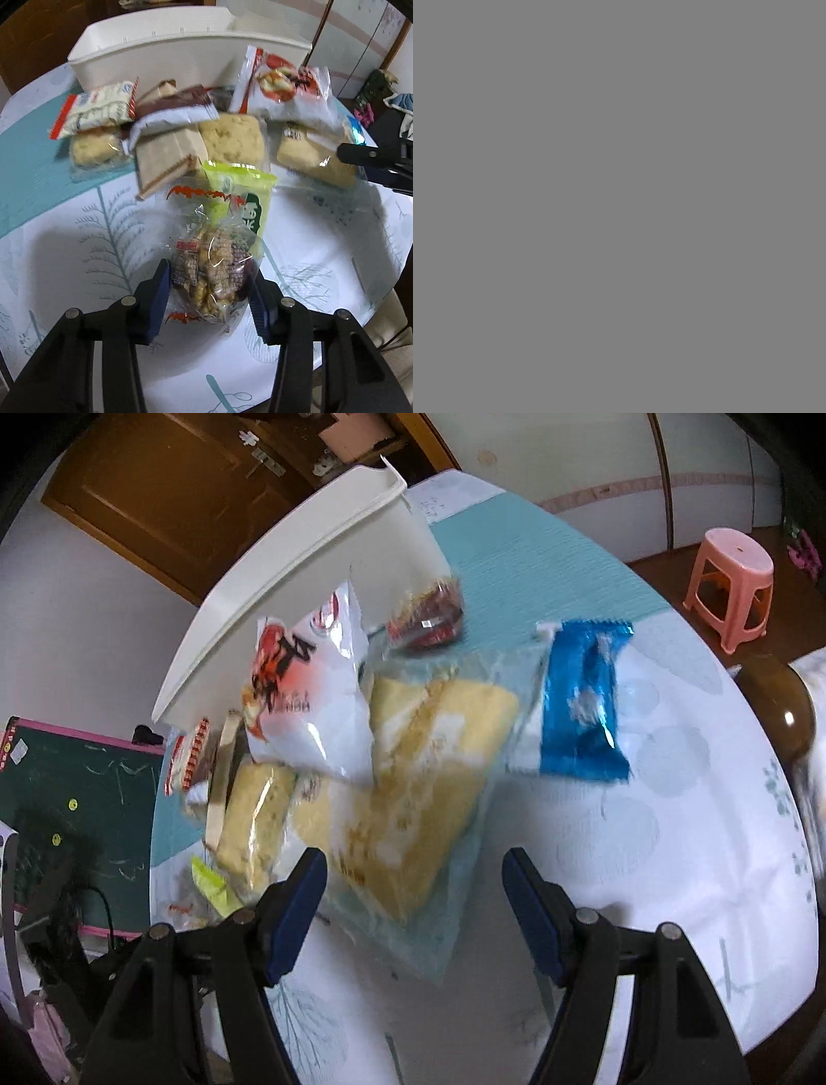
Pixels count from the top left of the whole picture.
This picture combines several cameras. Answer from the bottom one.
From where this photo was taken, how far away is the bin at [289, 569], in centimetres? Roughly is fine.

approximately 15 centimetres

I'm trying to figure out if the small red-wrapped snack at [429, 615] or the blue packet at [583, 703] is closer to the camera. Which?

the blue packet

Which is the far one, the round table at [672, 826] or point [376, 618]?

point [376, 618]

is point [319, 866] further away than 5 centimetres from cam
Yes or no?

yes

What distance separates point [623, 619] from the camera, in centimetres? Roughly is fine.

approximately 13 centimetres

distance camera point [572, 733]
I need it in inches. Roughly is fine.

approximately 4 inches

